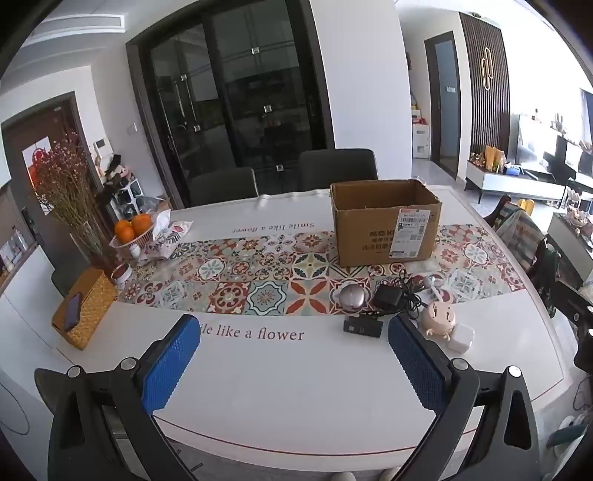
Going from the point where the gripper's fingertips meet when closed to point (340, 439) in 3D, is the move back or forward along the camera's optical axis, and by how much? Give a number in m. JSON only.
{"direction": "forward", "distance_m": 0.109}

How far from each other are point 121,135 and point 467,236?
2594mm

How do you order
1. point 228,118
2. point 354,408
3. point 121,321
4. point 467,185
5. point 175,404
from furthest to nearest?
point 467,185
point 228,118
point 121,321
point 175,404
point 354,408

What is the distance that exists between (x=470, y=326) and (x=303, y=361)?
0.328 metres

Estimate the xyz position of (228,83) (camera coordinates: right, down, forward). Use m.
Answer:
(-0.504, -1.282, 1.339)

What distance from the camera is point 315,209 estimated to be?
75.9 cm

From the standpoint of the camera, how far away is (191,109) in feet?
4.953

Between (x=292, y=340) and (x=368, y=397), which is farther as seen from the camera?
(x=292, y=340)

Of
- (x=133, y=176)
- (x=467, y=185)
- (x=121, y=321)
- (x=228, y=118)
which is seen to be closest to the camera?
(x=121, y=321)

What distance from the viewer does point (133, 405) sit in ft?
0.145

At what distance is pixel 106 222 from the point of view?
5.850 feet

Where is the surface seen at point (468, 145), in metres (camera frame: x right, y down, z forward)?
(2.059, -1.257, 1.879)

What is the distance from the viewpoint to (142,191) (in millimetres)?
1867

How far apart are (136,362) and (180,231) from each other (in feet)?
2.537

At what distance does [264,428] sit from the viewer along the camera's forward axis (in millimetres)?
269

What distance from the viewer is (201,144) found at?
1.719 meters

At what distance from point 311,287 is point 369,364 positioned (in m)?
0.212

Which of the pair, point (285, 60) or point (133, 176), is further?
point (133, 176)

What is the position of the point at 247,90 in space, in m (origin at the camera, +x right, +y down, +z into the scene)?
(-0.355, -1.218, 1.376)

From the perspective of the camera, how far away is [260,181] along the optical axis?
1.863m

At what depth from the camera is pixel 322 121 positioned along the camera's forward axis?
4.703ft

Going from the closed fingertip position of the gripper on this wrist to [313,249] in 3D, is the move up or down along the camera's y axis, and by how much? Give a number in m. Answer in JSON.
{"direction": "up", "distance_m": 0.039}

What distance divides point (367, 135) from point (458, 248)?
48.70 inches

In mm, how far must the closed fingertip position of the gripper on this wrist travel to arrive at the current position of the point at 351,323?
276

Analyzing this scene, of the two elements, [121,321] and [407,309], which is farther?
[121,321]

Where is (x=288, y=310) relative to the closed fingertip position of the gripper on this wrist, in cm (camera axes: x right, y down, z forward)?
(-1.0, 8.6, 32.0)

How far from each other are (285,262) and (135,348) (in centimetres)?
44.3
